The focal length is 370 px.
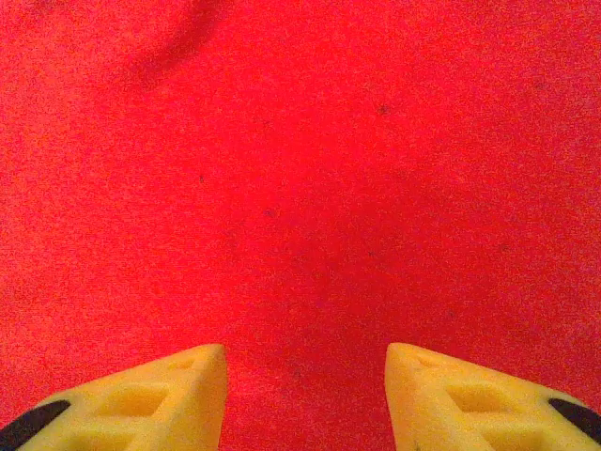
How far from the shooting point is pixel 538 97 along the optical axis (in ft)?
0.319

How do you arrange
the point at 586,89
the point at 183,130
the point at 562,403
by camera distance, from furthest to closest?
the point at 183,130 > the point at 586,89 > the point at 562,403

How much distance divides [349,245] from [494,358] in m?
0.052

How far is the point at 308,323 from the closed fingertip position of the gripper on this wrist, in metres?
0.025

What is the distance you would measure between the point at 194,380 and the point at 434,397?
0.146 ft

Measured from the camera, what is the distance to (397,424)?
0.275 feet

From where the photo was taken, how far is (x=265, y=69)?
11.7cm

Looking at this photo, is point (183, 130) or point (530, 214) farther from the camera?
point (183, 130)

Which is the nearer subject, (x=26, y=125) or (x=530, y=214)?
(x=530, y=214)

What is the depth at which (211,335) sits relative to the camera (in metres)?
0.128

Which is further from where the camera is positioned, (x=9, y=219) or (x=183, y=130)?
(x=9, y=219)

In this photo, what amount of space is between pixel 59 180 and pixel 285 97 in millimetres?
96

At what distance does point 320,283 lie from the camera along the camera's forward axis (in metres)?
0.116

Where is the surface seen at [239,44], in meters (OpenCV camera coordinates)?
(-0.021, -0.058, 0.119)

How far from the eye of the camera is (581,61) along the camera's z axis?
9.4 centimetres

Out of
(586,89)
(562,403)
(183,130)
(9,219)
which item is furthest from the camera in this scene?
(9,219)

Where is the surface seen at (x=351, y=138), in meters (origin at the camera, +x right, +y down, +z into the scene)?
(0.014, -0.025, 0.111)

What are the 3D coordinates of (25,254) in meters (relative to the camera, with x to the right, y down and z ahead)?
(-0.114, 0.013, 0.149)

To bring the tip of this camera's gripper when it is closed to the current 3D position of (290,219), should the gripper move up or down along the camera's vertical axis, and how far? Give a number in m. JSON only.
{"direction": "up", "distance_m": 0.036}

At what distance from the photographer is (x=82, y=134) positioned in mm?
138

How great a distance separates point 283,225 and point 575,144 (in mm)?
84

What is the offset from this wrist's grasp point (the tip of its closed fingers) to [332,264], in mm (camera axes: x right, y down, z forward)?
(9, -22, 21)

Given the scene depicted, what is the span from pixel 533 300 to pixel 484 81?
0.062 m

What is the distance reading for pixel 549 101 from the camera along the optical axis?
9.7 cm

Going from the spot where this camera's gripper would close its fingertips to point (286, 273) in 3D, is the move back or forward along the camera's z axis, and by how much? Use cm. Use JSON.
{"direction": "forward", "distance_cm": 2.6}

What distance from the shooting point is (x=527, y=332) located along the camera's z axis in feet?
0.334
